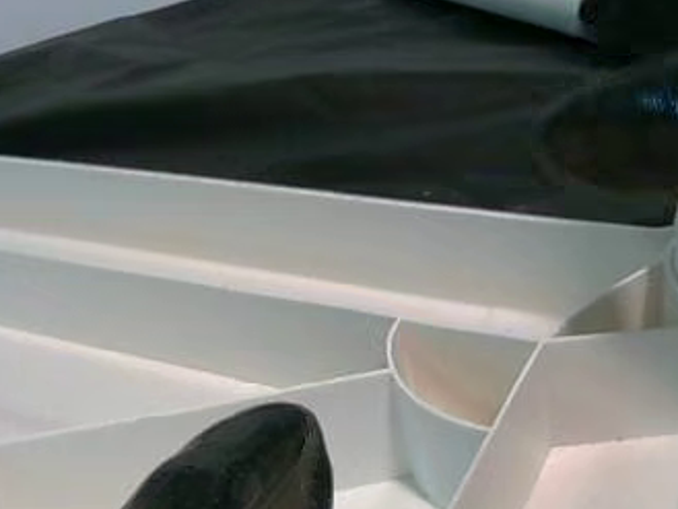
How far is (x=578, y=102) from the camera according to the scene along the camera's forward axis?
160mm

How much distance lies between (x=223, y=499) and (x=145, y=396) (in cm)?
18.0

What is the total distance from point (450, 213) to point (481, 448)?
95 millimetres

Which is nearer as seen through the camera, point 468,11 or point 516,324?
point 516,324

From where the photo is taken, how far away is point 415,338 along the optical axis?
21.2 cm

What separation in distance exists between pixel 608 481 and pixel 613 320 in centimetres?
4.2

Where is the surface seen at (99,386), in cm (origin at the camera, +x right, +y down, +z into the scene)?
(-7.0, 4.0, 26.0)

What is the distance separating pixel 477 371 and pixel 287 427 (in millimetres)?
113

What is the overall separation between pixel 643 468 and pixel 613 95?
8.6cm

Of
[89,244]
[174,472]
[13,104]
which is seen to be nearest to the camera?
[174,472]

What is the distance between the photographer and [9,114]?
1.679 ft

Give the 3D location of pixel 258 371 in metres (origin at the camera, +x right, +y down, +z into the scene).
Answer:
(-0.022, 0.034, 0.243)

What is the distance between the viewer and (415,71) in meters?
0.449

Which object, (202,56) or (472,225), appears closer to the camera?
(472,225)

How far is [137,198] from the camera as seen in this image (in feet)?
1.043

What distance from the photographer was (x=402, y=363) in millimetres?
207

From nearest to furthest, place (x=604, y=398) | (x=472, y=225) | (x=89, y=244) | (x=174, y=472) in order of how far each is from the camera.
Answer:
1. (x=174, y=472)
2. (x=604, y=398)
3. (x=472, y=225)
4. (x=89, y=244)

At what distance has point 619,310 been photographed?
0.203m

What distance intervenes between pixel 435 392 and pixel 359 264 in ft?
0.241

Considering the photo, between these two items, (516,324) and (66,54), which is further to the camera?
(66,54)

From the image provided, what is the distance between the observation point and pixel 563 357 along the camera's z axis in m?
0.190

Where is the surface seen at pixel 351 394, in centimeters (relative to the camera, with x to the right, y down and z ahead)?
(0.3, 3.3, 19.8)

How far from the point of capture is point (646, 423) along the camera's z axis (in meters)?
0.189
